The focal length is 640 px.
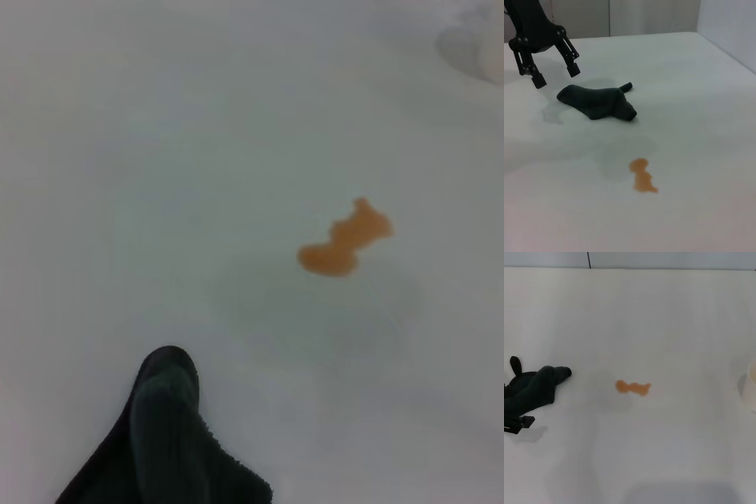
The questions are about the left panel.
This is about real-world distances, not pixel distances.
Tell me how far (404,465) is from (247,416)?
0.07 meters

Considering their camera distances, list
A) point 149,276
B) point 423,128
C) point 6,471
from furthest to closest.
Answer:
point 423,128, point 149,276, point 6,471

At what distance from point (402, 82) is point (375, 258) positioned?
6.56 inches

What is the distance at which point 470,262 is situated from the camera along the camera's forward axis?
0.35m

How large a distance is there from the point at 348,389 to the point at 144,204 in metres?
0.15

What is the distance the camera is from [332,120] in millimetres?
416

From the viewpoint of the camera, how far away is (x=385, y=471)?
27.0 cm

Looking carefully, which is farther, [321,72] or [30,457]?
[321,72]

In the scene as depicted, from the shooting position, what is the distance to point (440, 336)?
31.8cm

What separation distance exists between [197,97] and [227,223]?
0.357ft

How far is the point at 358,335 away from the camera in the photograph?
12.28 inches

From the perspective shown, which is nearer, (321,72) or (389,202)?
(389,202)

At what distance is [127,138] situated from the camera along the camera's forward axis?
380mm

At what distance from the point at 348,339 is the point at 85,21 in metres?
0.30

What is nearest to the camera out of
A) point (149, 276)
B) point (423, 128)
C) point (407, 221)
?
point (149, 276)

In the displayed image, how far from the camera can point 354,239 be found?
35.2 centimetres

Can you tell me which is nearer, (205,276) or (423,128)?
(205,276)

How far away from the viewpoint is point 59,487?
0.25 meters

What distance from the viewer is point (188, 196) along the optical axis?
0.36 metres

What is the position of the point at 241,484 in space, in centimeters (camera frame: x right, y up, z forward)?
(-0.4, -8.8, 24.2)

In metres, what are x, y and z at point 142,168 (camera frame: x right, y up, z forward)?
(-0.063, 0.048, 0.366)

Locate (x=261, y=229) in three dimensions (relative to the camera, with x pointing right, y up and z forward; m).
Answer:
(0.005, 0.012, 0.348)
